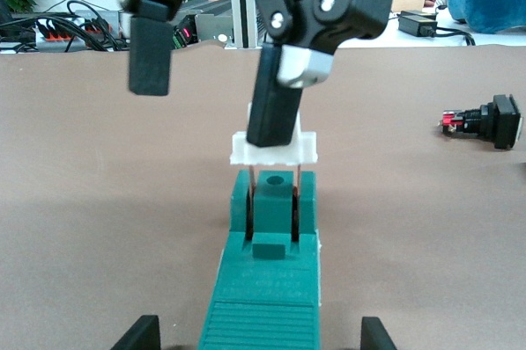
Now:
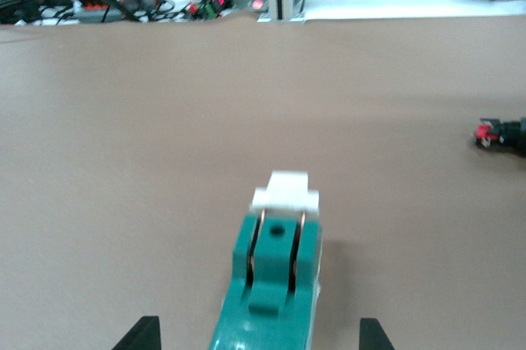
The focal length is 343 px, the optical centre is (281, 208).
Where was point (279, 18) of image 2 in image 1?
[245, 47]
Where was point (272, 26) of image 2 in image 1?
[239, 52]
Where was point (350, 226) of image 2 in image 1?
[339, 199]
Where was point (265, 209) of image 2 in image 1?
[259, 166]
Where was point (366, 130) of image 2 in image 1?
[340, 126]
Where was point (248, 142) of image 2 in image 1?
[226, 138]
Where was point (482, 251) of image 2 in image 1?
[468, 212]
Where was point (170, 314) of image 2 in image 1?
[157, 287]
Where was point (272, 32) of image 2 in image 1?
[239, 56]
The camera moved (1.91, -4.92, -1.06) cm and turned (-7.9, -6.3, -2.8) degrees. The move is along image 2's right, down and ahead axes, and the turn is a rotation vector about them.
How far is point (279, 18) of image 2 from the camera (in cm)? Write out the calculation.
In image 1: (245, 47)
Lens distortion: small
Without the rotation = (245, 47) rotated by (7.9, 6.3, 2.8) degrees = (291, -15)
Disparity in y = -15 − 18 = -33 px
Pixels from centre = -15 − 208 = -223 px
Depth = (focal length × move down − pixels from centre × move ahead) ÷ disparity = (343 × (-4.92) − (-223) × (-1.06)) ÷ (-33) = (-1687.56 − 236.38) ÷ (-33) = -1923.94 ÷ (-33) = 58.3 cm
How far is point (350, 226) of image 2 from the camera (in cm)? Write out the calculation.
In image 1: (339, 199)
Lens distortion: small
Without the rotation = (339, 199) rotated by (7.9, 6.3, 2.8) degrees = (381, 154)
Disparity in y = 154 − 226 = -72 px
Pixels from centre = 154 − 208 = -54 px
Depth = (focal length × move down − pixels from centre × move ahead) ÷ disparity = (343 × (-4.92) − (-54) × (-1.06)) ÷ (-72) = (-1687.56 − 57.24) ÷ (-72) = -1744.8 ÷ (-72) = 24.2 cm
